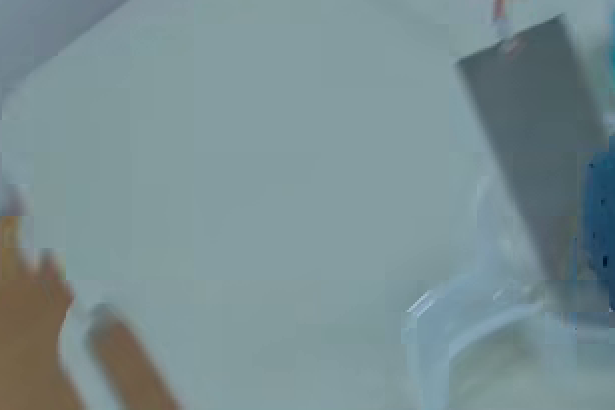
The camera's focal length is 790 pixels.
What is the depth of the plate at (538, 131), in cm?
31.9
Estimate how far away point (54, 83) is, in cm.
60.6
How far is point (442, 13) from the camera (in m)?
0.50
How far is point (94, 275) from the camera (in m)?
0.48
